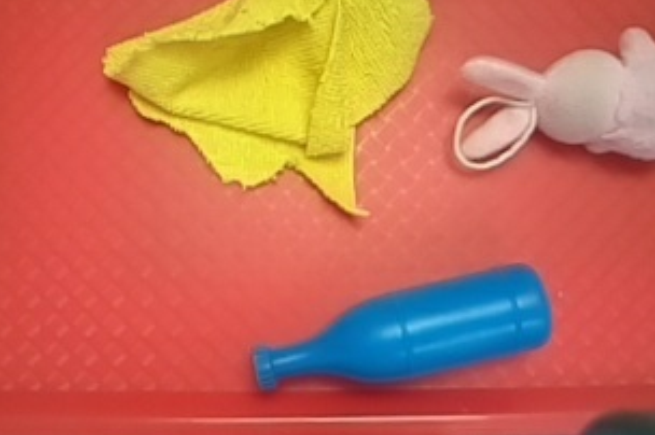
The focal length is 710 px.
If your gaze crosses the photo side to side and lands on the pink plush rabbit later than the blue bowling pin, which edge is it heading toward, right or left?
(A) left (B) right
-> B
If you walked around to the far side and faced the camera, would the blue bowling pin be on your left or right relative to the pink plush rabbit?
(A) left (B) right
-> B
